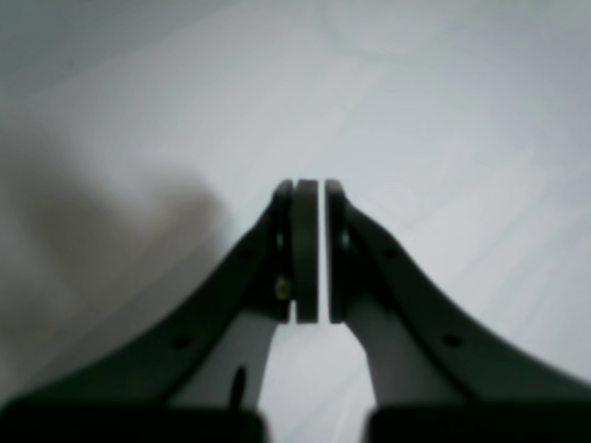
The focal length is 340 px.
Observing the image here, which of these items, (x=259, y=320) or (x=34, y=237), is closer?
(x=259, y=320)

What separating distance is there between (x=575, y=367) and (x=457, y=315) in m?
0.198

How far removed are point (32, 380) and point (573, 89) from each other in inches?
16.98

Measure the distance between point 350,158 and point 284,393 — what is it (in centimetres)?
16.0

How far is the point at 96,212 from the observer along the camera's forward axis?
239 millimetres

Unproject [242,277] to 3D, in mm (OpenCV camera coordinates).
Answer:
(-12, 13, 76)

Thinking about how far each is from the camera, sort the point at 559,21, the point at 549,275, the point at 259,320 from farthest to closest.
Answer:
the point at 559,21
the point at 549,275
the point at 259,320

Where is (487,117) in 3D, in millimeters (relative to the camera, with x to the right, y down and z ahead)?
(150, -81, 253)

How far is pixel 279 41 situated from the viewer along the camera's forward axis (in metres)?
0.289

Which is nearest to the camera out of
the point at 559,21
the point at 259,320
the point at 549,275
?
the point at 259,320

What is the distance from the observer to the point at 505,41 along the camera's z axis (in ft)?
0.918

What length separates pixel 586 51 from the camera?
27.3 cm

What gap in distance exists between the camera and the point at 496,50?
0.277 meters

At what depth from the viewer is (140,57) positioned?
288 mm

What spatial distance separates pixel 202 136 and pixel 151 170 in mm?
44

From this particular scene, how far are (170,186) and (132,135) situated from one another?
2.17 inches

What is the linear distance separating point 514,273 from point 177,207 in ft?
0.751

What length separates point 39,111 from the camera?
272mm

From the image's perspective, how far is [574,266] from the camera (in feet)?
0.686

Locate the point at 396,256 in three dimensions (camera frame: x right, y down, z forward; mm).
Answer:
(24, 9, 80)

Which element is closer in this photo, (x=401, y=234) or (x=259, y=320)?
(x=259, y=320)

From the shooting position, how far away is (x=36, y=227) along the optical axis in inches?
9.33

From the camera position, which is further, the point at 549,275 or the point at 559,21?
the point at 559,21
